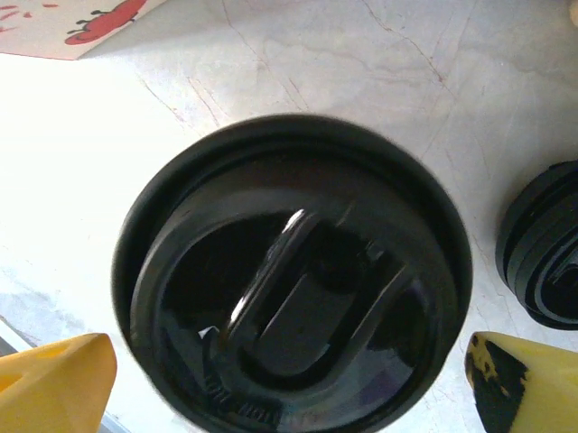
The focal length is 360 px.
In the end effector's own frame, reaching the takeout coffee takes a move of 0.2 centimetres to the right, 2.2 centimetres up and 0.1 centimetres forward.
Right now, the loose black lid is 13.5 centimetres from the gripper tips.
